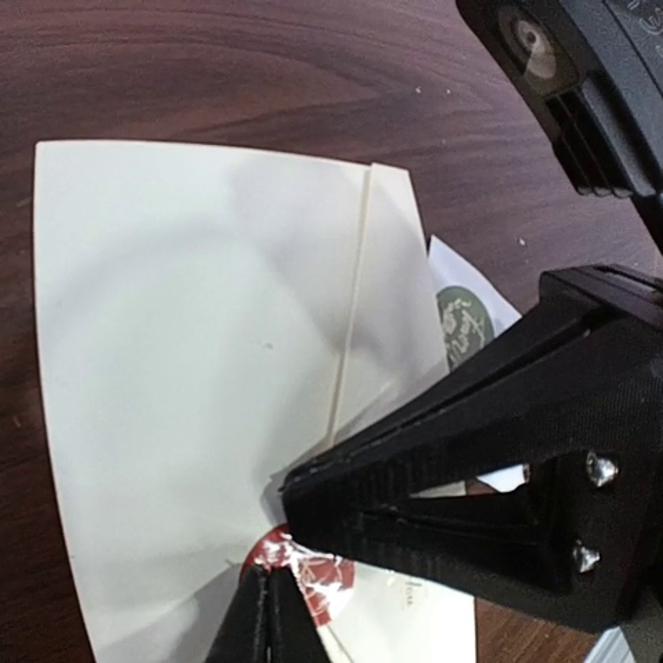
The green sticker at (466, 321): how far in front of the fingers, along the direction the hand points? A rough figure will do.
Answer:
The along-axis distance from the fingertips to the green sticker at (466, 321) works out to 7 cm.
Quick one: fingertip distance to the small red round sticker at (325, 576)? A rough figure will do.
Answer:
The gap between the jaw tips and the small red round sticker at (325, 576) is about 2 cm.
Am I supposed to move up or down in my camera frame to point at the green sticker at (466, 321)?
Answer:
In image space, the end effector points at the green sticker at (466, 321) after moving up.
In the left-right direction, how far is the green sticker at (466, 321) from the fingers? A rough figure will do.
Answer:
The lateral move that lines the hand up with the green sticker at (466, 321) is 6 cm right.
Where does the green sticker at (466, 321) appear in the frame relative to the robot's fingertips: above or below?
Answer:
In the frame, the green sticker at (466, 321) is above the robot's fingertips.
